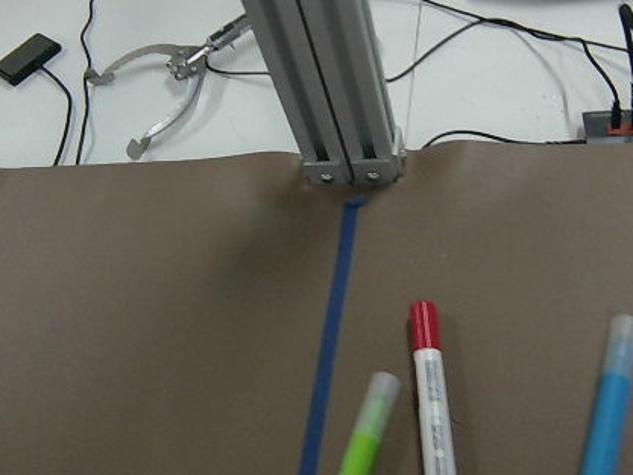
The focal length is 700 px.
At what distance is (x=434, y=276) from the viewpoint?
43.4cm

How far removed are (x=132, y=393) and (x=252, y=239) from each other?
0.124 meters

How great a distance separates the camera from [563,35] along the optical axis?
65.9 cm

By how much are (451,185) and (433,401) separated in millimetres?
152

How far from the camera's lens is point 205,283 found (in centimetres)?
47.5

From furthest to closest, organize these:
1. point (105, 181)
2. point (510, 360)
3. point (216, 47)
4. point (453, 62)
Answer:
point (216, 47) > point (453, 62) > point (105, 181) > point (510, 360)

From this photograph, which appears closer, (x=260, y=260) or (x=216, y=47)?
(x=260, y=260)

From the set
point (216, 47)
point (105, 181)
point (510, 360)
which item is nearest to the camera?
point (510, 360)

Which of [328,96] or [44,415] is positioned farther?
[44,415]

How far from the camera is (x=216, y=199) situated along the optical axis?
513 mm

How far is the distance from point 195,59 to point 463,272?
0.435 m

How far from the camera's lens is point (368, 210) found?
0.473 metres

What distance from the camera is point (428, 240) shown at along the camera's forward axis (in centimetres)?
44.9

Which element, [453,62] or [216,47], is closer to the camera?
[453,62]

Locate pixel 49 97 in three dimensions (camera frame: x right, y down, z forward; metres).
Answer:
(-0.303, -0.159, 0.805)

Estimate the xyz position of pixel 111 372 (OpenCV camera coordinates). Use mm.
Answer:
(-128, 84, 456)

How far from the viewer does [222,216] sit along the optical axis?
19.83 inches

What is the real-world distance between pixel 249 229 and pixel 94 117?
0.358 m

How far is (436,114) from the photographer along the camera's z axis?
2.122ft

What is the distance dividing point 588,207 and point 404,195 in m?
0.119

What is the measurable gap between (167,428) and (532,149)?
0.958 ft

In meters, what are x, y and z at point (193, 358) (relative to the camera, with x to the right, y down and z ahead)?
(-0.076, 0.075, 0.446)

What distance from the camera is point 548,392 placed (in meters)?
0.377
